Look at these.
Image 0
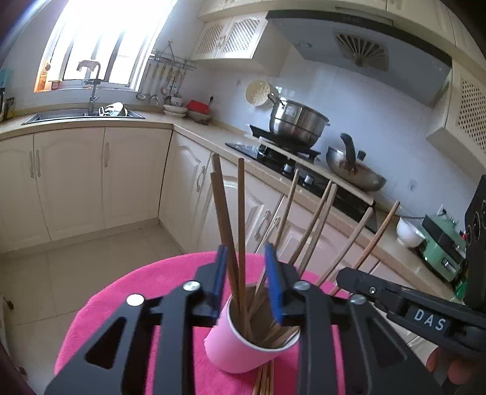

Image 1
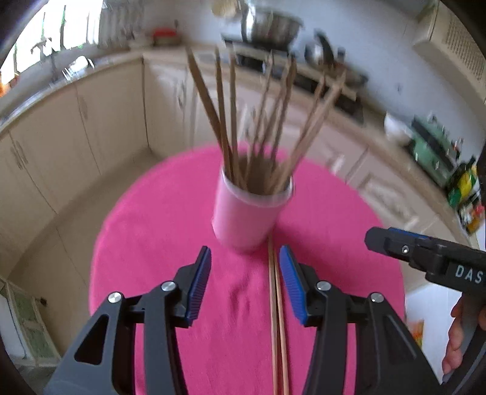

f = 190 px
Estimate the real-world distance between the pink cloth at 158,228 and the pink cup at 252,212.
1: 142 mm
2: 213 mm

1

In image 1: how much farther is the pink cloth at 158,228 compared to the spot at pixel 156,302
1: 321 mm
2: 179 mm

2

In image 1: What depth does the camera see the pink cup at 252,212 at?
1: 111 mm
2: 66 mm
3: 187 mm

3

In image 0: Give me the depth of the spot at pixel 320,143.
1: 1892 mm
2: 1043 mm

2

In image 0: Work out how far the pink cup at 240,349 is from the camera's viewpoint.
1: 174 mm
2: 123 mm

2

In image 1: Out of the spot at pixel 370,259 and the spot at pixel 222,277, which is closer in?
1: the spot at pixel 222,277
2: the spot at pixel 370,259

1

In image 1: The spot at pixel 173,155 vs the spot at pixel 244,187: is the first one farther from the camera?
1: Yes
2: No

1

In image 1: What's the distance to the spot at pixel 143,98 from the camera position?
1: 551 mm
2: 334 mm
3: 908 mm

3

